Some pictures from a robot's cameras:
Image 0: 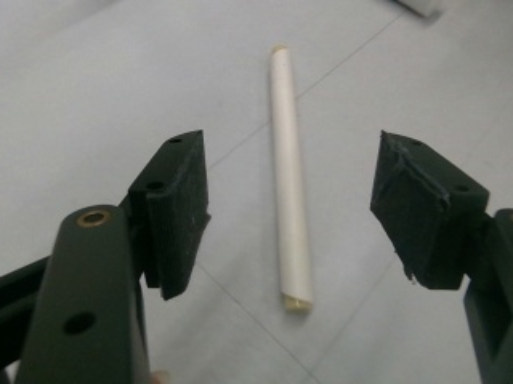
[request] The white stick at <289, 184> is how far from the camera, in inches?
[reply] ~6.4 inches
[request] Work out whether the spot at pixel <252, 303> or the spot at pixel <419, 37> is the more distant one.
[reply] the spot at pixel <419, 37>
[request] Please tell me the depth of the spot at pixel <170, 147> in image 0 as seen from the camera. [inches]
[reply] ~3.8 inches
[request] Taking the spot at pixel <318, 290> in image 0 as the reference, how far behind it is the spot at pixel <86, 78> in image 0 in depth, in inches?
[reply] ~1.9 inches
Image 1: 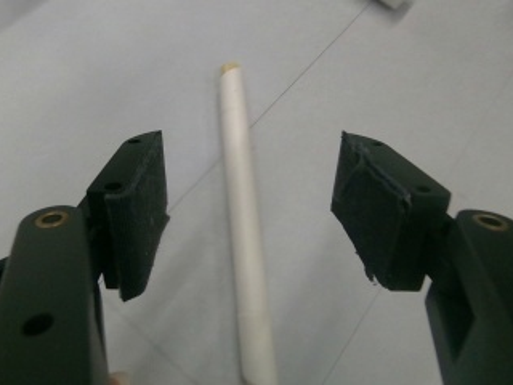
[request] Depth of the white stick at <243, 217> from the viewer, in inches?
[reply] ~5.9 inches
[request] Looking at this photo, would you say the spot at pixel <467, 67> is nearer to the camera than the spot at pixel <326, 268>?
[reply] no
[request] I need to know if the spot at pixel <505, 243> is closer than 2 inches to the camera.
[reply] no
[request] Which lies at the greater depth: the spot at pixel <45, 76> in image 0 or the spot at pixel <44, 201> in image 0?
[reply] the spot at pixel <45, 76> in image 0
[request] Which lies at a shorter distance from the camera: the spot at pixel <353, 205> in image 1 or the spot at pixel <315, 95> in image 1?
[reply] the spot at pixel <353, 205> in image 1
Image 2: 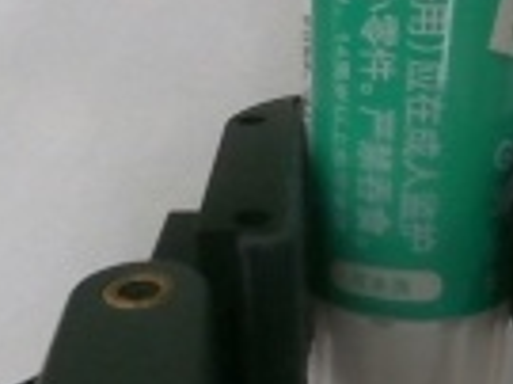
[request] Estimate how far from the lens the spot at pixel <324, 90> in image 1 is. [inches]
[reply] ~7.4 inches
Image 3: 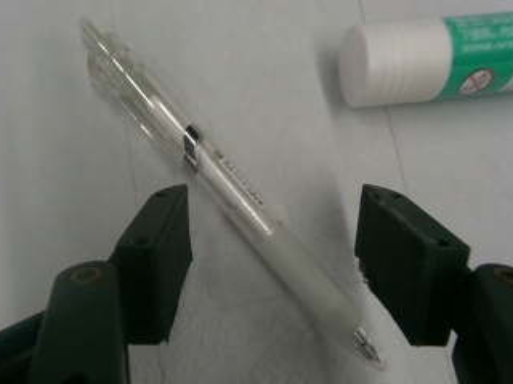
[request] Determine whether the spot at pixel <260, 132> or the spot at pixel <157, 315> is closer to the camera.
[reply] the spot at pixel <157, 315>
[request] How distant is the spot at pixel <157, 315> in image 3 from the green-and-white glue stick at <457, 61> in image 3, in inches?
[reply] ~4.3 inches
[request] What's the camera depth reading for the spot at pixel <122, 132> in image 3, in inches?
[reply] ~4.7 inches
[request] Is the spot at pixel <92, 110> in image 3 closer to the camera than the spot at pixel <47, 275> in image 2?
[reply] yes
